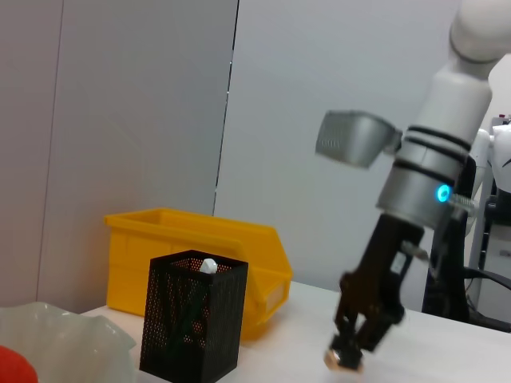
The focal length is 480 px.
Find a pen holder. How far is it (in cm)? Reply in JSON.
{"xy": [194, 307], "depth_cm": 44.1}
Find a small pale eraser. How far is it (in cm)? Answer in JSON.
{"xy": [208, 266], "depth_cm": 42.9}
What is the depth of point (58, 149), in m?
0.575
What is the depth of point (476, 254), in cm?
234.3
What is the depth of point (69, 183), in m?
0.596
